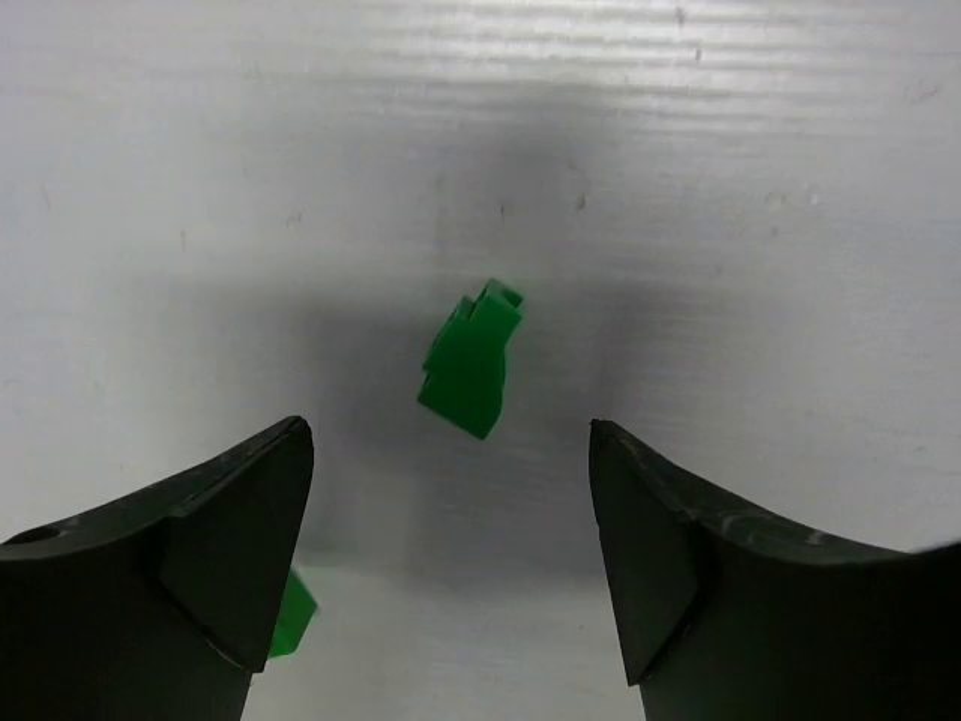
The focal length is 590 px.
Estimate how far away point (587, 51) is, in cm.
12.1
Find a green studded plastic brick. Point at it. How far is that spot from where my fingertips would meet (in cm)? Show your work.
Where the fingertips would meet: pixel (448, 432), depth ≈ 14.9 cm
Green studded plastic brick: pixel (466, 367), depth ≈ 13.6 cm
Forward = object depth - fingertip depth = 13.6 - 14.9 = -1.3 cm
Right of the fingertips ≈ 0.5 cm
Down from the fingertips ≈ -1.6 cm
Distance = √(forward² + right² + down²) = √((-1.3)² + 0.5² + (-1.6)²) = 2.1 cm
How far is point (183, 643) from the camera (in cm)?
8.5
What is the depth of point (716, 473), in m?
0.154
